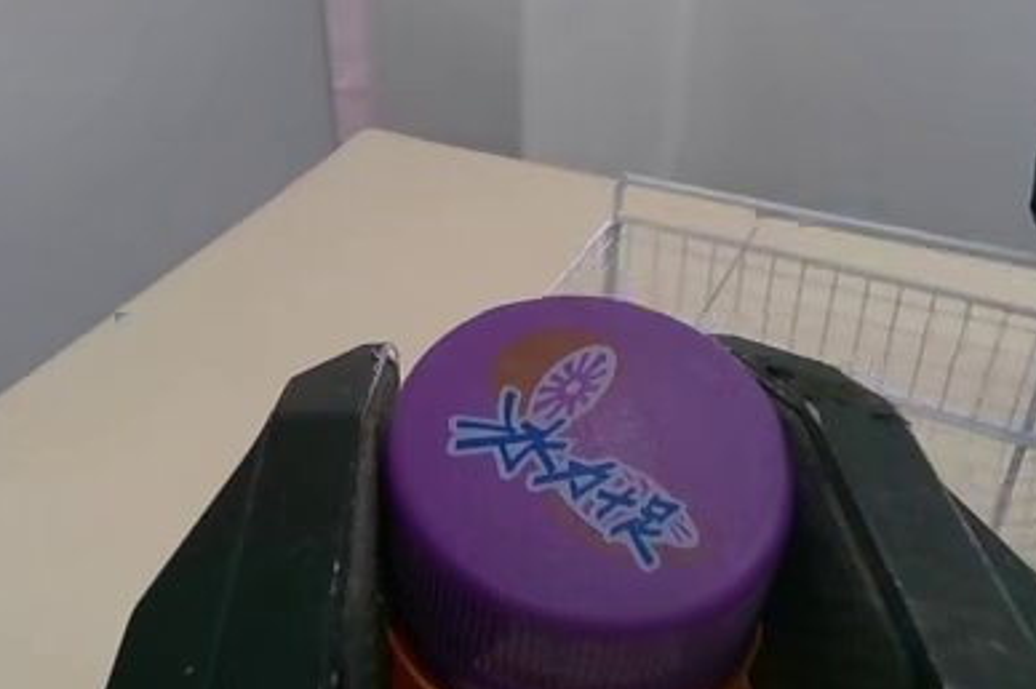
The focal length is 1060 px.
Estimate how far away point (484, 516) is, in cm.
7.1
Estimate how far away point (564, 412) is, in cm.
7.8
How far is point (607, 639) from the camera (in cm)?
6.6
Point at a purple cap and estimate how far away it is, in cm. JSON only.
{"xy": [591, 490], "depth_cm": 7.2}
